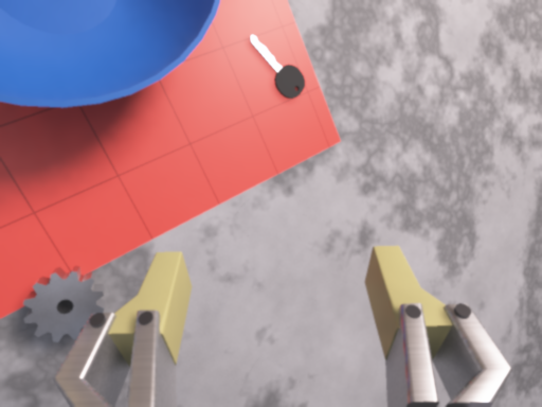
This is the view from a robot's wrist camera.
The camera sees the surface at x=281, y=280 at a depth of 0.29 metres.
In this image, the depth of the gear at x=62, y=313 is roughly 0.21 metres.
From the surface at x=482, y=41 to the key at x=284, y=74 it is 0.24 metres.
